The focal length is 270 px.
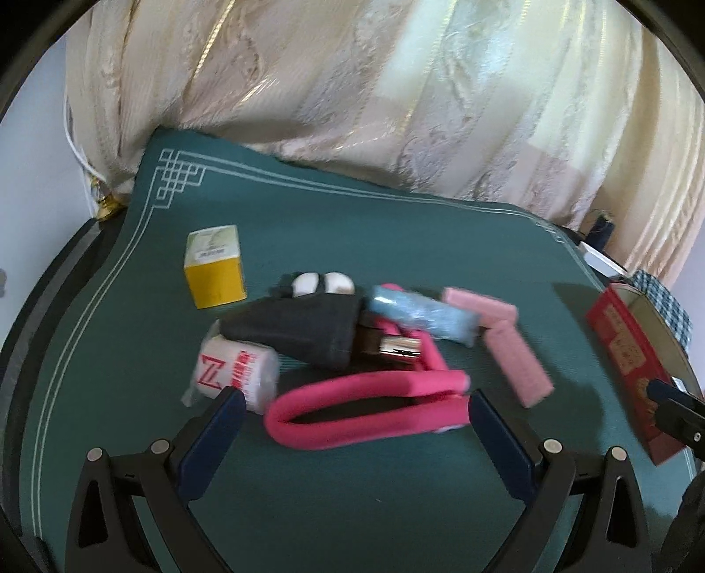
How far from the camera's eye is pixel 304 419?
15.1 centimetres

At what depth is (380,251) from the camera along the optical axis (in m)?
0.285

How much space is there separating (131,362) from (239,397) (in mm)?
131

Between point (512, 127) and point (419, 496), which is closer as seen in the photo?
point (419, 496)

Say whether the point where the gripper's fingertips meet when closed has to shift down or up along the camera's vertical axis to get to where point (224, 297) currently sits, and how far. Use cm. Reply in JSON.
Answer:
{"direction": "up", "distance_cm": 4.4}

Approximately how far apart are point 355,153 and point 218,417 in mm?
369

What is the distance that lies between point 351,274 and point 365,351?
0.346 ft

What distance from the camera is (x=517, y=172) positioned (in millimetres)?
418

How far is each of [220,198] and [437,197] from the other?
0.348 meters

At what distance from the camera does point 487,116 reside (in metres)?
0.288

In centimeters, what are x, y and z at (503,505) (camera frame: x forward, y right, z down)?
(11.9, 9.4, 12.5)

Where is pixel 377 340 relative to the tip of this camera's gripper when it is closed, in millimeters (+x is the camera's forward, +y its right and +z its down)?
(36, 14, -15)

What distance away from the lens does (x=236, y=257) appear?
7.16 inches

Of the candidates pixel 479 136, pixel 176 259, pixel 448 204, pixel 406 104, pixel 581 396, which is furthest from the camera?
pixel 448 204

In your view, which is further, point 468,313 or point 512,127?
point 512,127

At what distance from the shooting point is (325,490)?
0.124 m

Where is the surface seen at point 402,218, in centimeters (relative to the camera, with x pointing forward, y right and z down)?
(34.9, 6.3, -12.2)

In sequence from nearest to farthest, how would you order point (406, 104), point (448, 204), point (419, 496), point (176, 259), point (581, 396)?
point (419, 496)
point (581, 396)
point (176, 259)
point (406, 104)
point (448, 204)

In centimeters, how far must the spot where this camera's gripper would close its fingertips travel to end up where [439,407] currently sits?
4.9

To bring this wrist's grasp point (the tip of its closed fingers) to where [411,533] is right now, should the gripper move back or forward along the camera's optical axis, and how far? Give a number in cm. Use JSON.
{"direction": "back", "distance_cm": 2.2}

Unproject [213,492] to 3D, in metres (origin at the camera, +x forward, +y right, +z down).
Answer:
(0.109, -0.079, 0.102)

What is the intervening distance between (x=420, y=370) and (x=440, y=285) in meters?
0.121

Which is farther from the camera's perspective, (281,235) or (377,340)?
(281,235)

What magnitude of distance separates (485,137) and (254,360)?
1.412 feet

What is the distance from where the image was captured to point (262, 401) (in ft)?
0.449

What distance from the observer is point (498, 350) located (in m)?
0.189

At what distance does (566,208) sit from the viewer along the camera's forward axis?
49.2 centimetres
